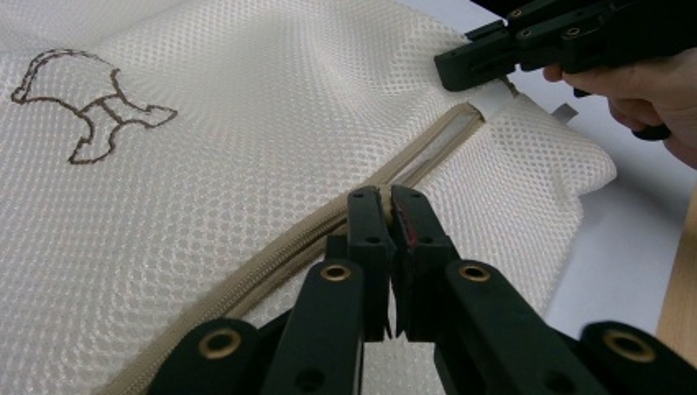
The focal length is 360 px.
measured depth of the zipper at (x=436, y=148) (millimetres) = 182
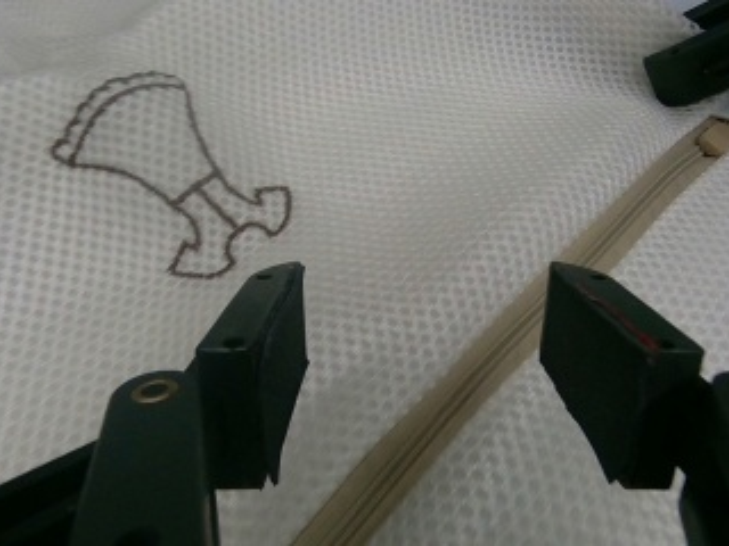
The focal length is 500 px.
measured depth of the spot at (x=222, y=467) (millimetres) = 73
